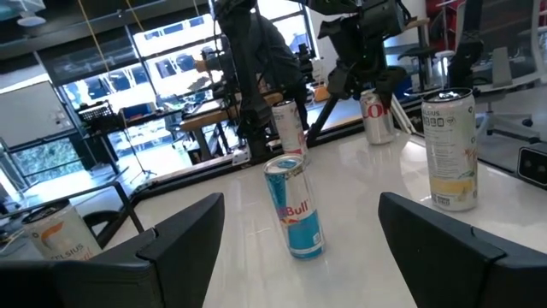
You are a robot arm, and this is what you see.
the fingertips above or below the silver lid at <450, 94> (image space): Below.
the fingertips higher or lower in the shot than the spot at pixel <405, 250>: Higher.
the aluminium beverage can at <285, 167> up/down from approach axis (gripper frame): Down: 70 millimeters.
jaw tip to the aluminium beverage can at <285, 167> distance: 224 millimeters.
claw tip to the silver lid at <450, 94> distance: 323 millimeters.
